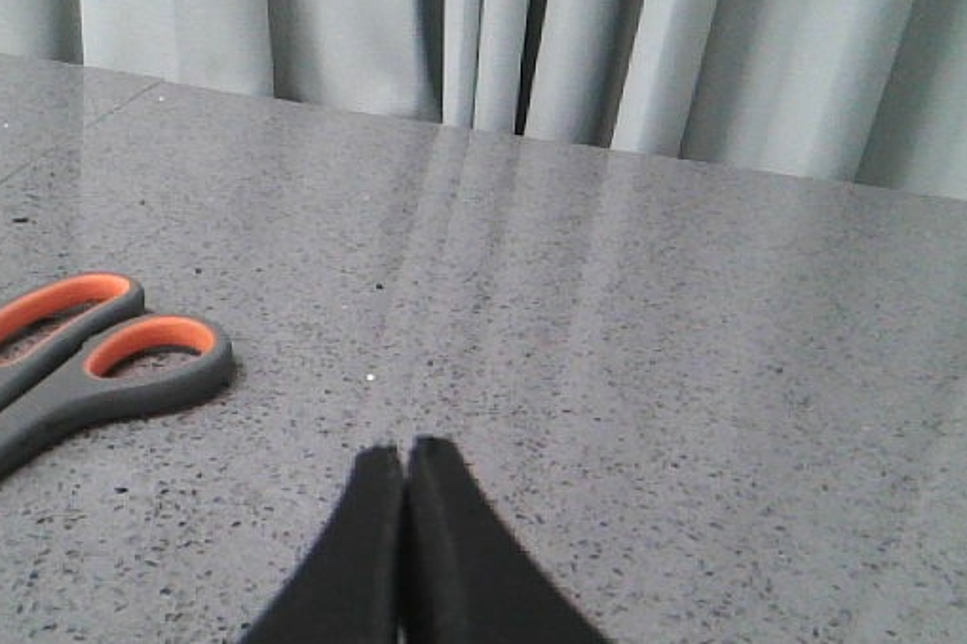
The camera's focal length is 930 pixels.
Prompt: What advance is still needed to bring the fingertips level with the scissors at (4, 413) (centimetres)? Digits only.
Response: 12.7

Prompt: Where does the scissors at (4, 413) sit laterally compared with the fingertips (centimetres)?
Response: left by 10.9

